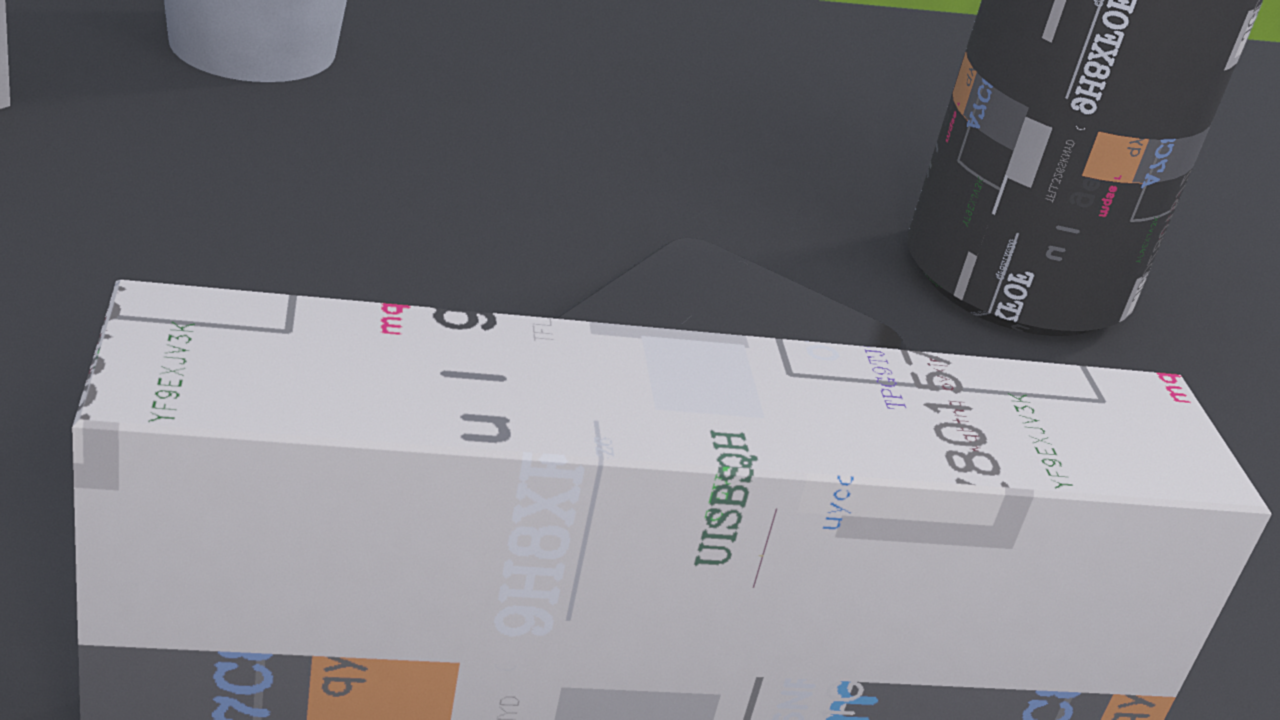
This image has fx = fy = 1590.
- Can you tell how far the spot at pixel 357,0 is from the camera (cm)? Roughly is fine. Return JSON.
- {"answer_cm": 58}
- the depth at the spot at pixel 1156,522 (cm)? Roughly is fine. Return JSON.
- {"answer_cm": 25}
- Quick one: the spot at pixel 464,322 nearer the lens than the spot at pixel 70,629? Return JSON.
- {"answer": true}
- Which is the more distant of the spot at pixel 259,425 and the spot at pixel 476,307? Return JSON.
- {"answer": "spot at pixel 476,307"}
- Along the viewing direction, how far away is the spot at pixel 128,487 (cm)? Roughly is fine. Return JSON.
- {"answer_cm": 22}
- How far apart are the spot at pixel 128,487 and the spot at pixel 476,307 in real space, point to point (cm)? Roughly is fine. Return JSON.
- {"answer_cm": 21}
